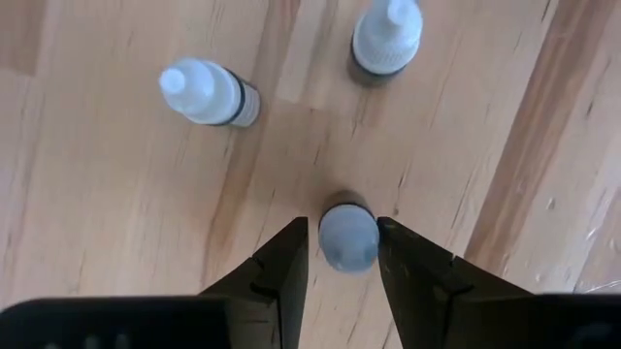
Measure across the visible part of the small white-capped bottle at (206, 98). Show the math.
Physical size ~ 1.6 cm
Opposite edges: (194, 121), (224, 69)
Size in the image = sqrt((224 - 194)**2 + (121 - 69)**2) = 60 px
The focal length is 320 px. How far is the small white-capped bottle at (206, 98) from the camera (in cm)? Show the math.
Distance = focal length * physical size / size in the image = 320 * 1.6 / 60 = 8.5 cm
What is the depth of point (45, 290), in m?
0.133
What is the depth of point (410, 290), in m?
0.076
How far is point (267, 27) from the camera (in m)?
0.115
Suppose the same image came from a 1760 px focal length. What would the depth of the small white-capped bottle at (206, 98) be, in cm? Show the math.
Distance = focal length * physical size / size in the image = 1760 * 1.6 / 60 = 46.9 cm
